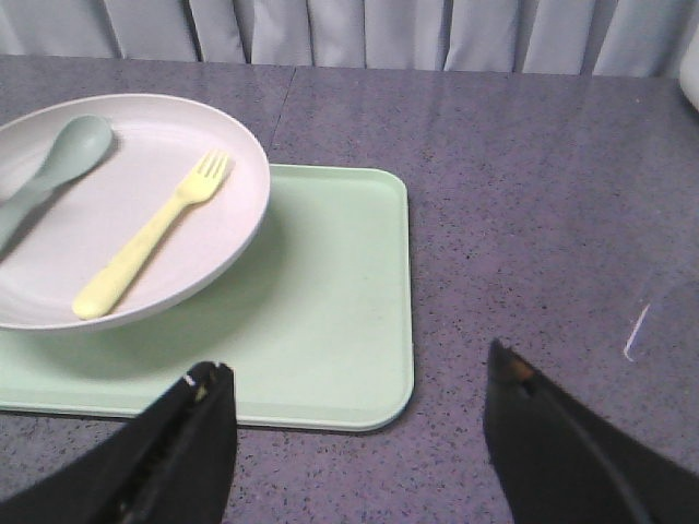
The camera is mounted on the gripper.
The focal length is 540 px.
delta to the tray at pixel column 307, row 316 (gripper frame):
3.2 cm left, 10.7 cm down and 24.1 cm forward
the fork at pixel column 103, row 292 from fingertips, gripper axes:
16.9 cm left, 8.5 cm down and 23.4 cm forward
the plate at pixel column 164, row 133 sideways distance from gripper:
16.0 cm left
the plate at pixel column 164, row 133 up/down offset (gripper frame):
0.2 cm up
